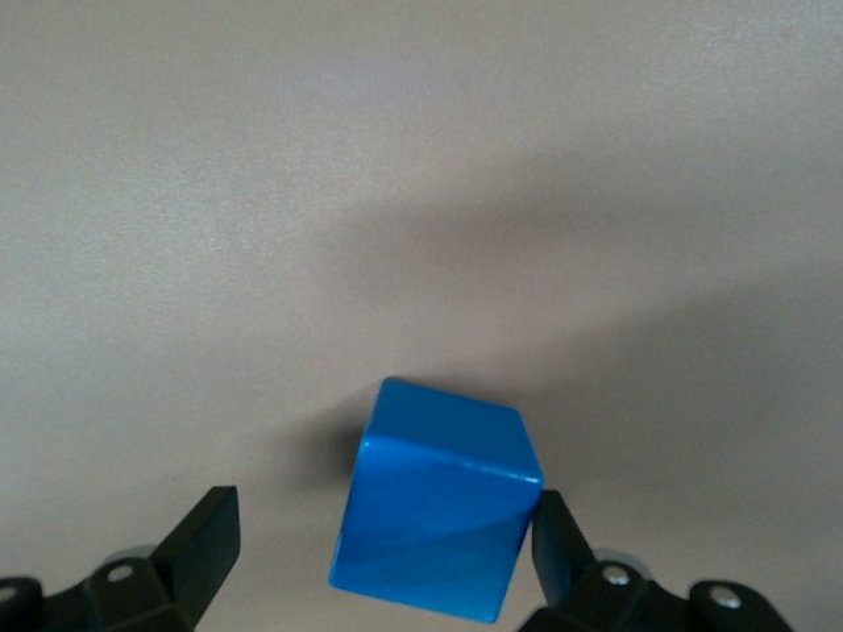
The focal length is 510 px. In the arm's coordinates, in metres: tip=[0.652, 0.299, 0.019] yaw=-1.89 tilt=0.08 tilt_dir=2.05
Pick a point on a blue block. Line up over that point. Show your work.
Blue block: pixel (445, 486)
Spot straight below the gripper: (391, 503)
Error right in the image: about 0.018 m
Error up in the image: about 0.020 m
Image right, in the arm's axes = (cos(yaw), sin(yaw)) = (cos(-1.89), sin(-1.89)) = (-0.314, -0.949)
Image up, in the arm's axes = (-sin(yaw), cos(yaw)) = (0.949, -0.314)
Move = error right * image right + error up * image up = 0.018 * (-0.314, -0.949) + 0.020 * (0.949, -0.314) = (0.013, -0.023) m
Target = tip + move = (0.652, 0.299) + (0.013, -0.023) = (0.665, 0.276) m
Distance to move = sqrt(0.013^2 + (-0.023)^2) = 0.026 m
Lined up already (within 0.02 m)? 0.026 >= 0.02, so no
